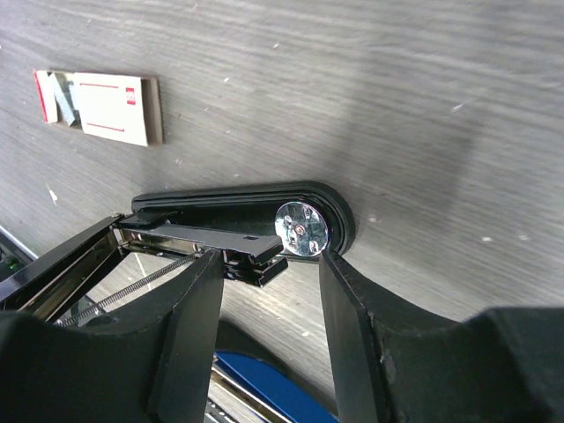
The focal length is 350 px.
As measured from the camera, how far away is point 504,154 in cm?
12.0

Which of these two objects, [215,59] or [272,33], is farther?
[215,59]

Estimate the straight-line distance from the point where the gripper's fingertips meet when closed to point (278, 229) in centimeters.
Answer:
2.8

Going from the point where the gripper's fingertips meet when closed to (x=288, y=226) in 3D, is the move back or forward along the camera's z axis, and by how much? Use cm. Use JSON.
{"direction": "forward", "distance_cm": 2.1}

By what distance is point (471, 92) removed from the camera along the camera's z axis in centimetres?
11.9

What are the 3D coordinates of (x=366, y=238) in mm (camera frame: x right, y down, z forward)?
(41, 11, 161)

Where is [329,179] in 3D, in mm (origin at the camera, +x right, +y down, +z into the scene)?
(24, -17, 161)

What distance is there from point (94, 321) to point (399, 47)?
130 millimetres

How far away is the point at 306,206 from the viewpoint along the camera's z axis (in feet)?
0.526

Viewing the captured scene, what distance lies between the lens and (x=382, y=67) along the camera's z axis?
0.132 metres

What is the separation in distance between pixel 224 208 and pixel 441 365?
158 mm

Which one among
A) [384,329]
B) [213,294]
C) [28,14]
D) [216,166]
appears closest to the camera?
[384,329]

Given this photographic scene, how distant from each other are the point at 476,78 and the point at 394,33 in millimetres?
33

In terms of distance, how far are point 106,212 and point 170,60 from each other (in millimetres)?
147

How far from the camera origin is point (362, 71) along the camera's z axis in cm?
13.6

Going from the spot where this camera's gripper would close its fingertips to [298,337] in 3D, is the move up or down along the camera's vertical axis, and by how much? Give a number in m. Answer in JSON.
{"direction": "down", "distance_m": 0.056}

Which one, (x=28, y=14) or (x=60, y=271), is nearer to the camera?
(x=60, y=271)

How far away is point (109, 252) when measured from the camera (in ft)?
0.659

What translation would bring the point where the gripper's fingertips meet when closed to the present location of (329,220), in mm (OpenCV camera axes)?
(26, -15, 9)

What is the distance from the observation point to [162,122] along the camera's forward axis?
207 millimetres

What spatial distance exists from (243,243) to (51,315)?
99mm

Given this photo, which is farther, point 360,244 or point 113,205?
point 113,205

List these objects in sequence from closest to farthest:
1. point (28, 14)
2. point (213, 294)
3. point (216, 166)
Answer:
point (213, 294) < point (216, 166) < point (28, 14)

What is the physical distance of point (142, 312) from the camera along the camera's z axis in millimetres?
79

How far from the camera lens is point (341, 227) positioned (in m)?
0.159

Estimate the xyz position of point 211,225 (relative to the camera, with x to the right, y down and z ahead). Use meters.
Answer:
(-0.039, 0.006, 0.206)

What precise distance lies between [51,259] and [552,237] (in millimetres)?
216
